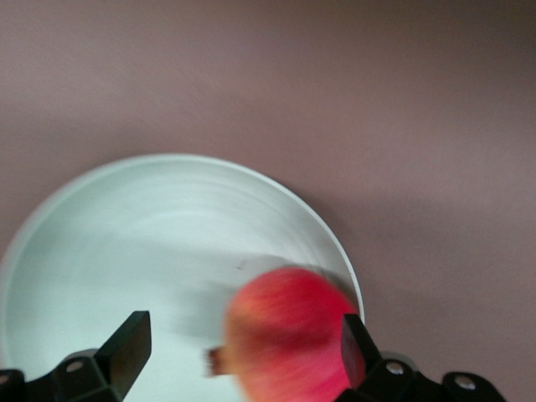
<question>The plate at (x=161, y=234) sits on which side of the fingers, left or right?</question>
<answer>left</answer>
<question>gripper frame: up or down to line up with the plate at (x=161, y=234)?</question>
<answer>up</answer>
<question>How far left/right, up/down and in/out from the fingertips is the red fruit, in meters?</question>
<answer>right 0.018, up 0.000, forward 0.001</answer>
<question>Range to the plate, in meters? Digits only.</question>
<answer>0.209</answer>
